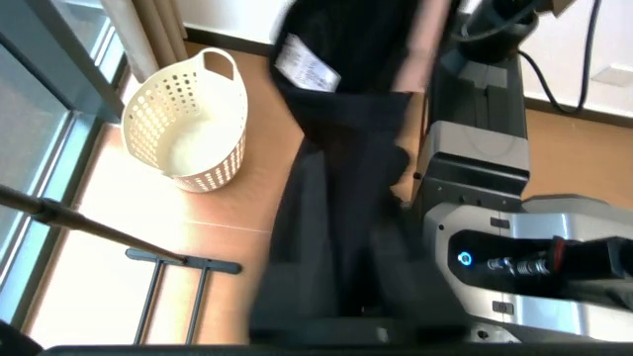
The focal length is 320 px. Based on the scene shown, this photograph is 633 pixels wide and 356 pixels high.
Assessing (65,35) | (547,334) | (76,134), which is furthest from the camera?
(76,134)

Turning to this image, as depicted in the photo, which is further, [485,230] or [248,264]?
[248,264]

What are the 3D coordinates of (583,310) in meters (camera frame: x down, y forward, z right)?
(0.151, 0.360, 0.305)

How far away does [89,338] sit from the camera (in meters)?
1.048

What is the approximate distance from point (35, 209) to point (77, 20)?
1.210 meters

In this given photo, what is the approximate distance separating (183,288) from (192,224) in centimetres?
23.1

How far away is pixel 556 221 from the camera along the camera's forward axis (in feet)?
1.336

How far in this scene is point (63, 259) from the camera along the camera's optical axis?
3.683 ft

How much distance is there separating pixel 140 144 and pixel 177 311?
59.6 cm

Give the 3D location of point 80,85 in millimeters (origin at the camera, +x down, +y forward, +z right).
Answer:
(-310, 1080, -788)

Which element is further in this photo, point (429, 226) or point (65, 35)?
point (65, 35)

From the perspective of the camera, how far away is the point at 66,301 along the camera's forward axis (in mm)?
1081

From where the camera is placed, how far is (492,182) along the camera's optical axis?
1.512 feet

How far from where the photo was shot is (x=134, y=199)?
4.045ft

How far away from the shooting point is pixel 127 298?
43.72 inches

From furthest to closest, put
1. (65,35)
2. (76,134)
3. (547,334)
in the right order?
(76,134), (65,35), (547,334)

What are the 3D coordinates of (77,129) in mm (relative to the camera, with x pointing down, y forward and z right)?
(-187, 1242, -918)

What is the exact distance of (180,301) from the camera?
113.2 centimetres

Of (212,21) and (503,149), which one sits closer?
(503,149)

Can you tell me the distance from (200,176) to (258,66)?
738 millimetres

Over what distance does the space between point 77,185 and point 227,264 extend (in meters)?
0.654

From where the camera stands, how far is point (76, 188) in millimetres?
1212

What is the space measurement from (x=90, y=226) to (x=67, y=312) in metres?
0.828
